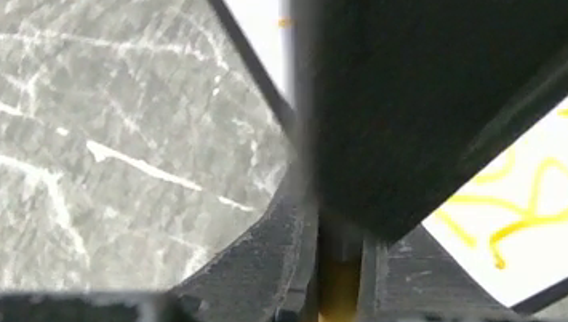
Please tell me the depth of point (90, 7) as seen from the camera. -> 57.7 cm
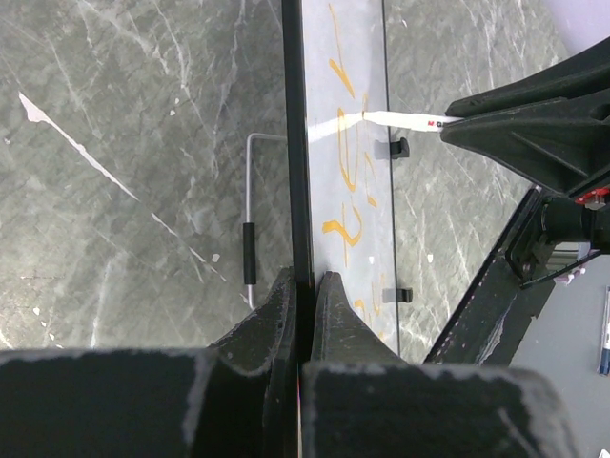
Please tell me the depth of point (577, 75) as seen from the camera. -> 19.1 cm
